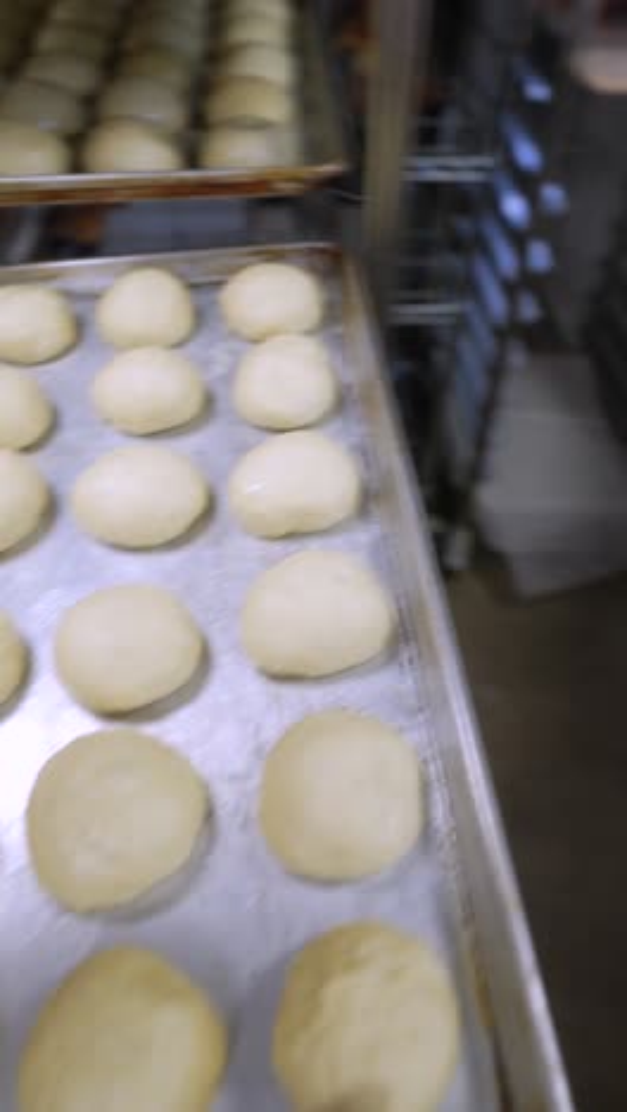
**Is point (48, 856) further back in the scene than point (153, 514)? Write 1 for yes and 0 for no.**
0

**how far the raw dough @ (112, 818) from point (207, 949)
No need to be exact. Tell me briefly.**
Straight line: 7 cm.

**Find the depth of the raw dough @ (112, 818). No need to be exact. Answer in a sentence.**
It's about 53 cm away.

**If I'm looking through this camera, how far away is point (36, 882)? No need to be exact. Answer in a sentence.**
It's roughly 54 cm from the lens.

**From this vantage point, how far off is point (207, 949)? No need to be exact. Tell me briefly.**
Roughly 52 cm from the viewpoint.

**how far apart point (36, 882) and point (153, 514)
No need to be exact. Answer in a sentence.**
I get 20 cm.

